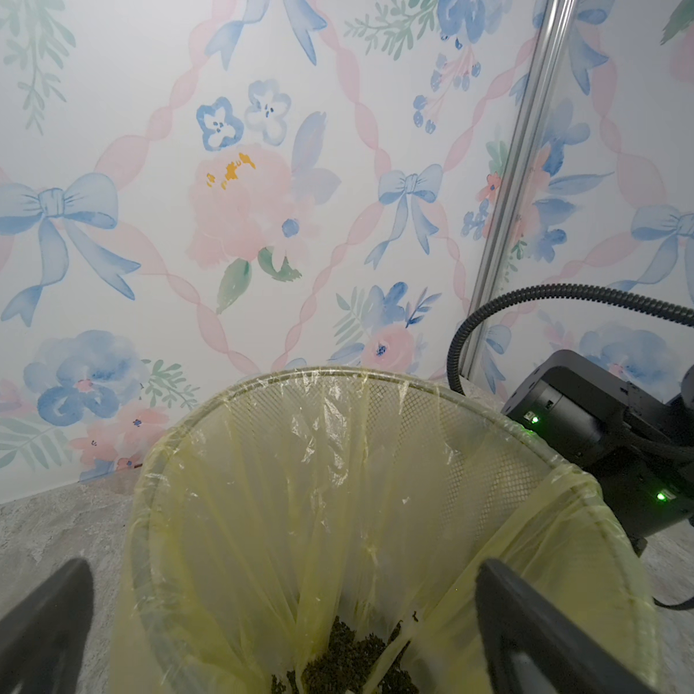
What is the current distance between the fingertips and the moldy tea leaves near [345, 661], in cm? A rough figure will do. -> 33
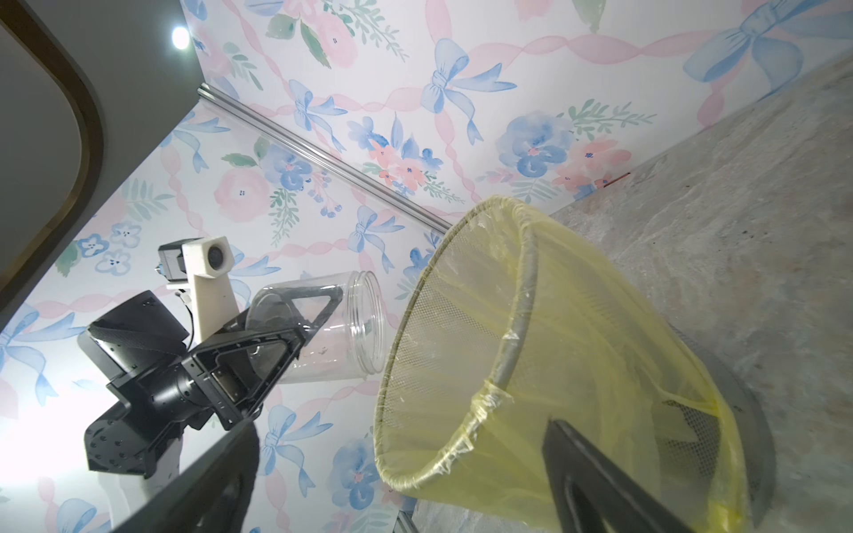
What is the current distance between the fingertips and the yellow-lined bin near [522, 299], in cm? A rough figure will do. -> 12
